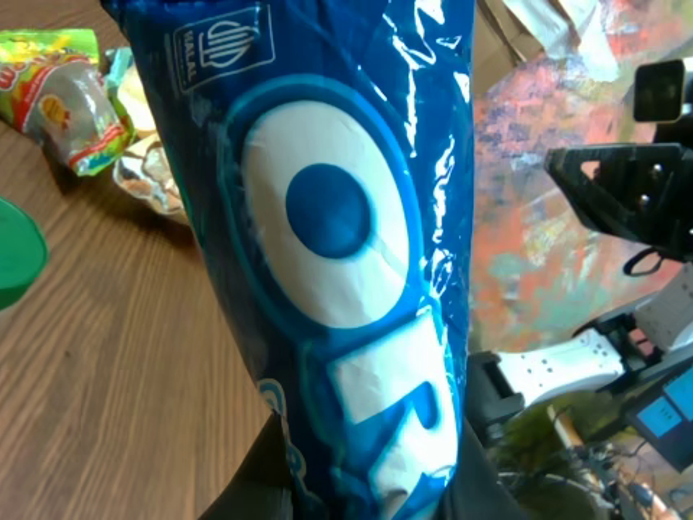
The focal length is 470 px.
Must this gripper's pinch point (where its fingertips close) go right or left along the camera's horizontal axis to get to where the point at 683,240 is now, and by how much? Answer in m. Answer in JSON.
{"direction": "right", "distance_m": 0.225}

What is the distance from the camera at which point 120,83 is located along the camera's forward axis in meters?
0.482

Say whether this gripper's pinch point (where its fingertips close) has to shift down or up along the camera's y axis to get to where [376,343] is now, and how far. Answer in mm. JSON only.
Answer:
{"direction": "up", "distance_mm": 24}

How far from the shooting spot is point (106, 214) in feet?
1.424

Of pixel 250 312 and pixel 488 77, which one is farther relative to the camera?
pixel 488 77

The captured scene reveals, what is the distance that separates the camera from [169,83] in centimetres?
6.2

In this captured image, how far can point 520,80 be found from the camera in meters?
0.889

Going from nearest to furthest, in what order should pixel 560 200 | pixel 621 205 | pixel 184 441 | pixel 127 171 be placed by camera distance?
pixel 621 205 → pixel 184 441 → pixel 127 171 → pixel 560 200

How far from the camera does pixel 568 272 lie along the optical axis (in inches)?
46.62

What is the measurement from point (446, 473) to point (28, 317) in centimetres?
34.1

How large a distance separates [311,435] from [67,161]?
0.428 m

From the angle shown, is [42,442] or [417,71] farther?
[42,442]

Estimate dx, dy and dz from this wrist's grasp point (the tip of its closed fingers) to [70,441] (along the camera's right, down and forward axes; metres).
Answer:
(-0.170, 0.077, 0.193)

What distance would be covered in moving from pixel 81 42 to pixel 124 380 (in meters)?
0.339

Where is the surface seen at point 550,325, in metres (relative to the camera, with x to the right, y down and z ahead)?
(0.569, 0.183, 1.288)

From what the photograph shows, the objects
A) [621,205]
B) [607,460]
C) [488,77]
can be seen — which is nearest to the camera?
[621,205]

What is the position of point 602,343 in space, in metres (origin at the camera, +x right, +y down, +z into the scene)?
(0.316, 0.102, 0.567)

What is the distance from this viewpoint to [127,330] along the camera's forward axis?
0.374 m

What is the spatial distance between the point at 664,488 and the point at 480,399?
188.1 centimetres

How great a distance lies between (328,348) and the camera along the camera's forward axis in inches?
2.27

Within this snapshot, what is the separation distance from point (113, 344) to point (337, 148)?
354mm

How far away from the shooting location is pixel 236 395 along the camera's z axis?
0.422 meters

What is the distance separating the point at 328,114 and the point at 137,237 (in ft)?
1.440

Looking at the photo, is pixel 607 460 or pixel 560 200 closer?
pixel 560 200

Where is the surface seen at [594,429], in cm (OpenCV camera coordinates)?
(85.0, 58.3, 157.7)

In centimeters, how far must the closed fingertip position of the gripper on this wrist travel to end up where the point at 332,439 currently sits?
3.8

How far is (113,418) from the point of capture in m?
0.320
